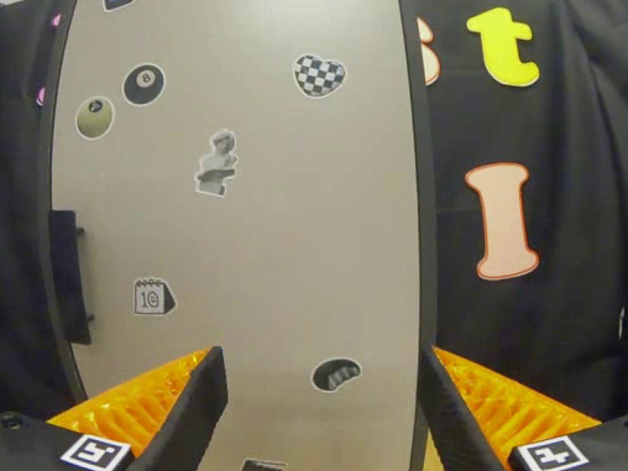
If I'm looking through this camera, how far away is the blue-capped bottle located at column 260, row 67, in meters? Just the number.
no blue-capped bottle in view
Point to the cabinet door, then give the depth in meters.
column 242, row 231, 0.351 meters
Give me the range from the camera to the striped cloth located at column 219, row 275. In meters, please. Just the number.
not in the image
